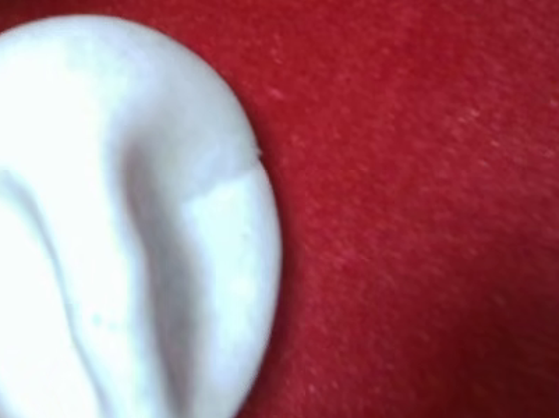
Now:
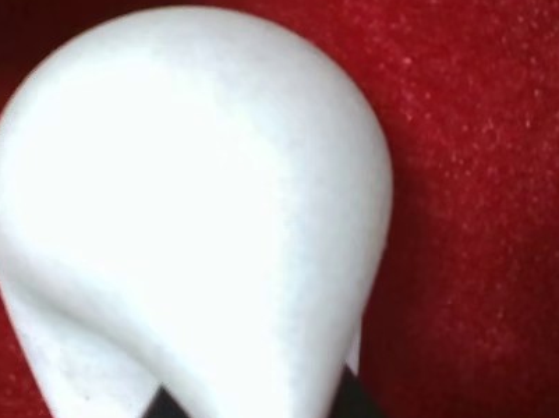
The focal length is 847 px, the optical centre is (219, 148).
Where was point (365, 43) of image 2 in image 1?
out of view
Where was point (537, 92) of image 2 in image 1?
[384, 49]
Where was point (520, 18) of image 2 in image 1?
out of view
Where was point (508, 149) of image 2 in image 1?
[358, 94]
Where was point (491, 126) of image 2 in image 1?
[345, 76]
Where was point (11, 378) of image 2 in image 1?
out of view
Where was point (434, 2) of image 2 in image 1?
out of view
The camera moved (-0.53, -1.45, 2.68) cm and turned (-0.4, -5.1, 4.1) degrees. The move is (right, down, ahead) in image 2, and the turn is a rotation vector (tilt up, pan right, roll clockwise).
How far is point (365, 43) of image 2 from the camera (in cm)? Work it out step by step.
Same point in image 1: out of view, so can't triangulate
Depth by eye ≈ 13.3 cm
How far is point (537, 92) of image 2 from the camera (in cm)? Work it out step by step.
Same point in image 1: (384, 49)
Lens distortion: small
With the camera's turn undone = (384, 49) rotated by (0.4, 5.1, -4.1) degrees = (456, 26)
Shift in x = 456 - 537 = -81 px
Pixels from centre = 456 - 219 = 237 px
Depth = (focal length · move right - pixels from centre · move ahead) / shift = (847 · (-0.53) - 237 · 2.68) / (-81) = (-448.91 - 635.16) / (-81) = -1084.07 / (-81) = 13.4 cm
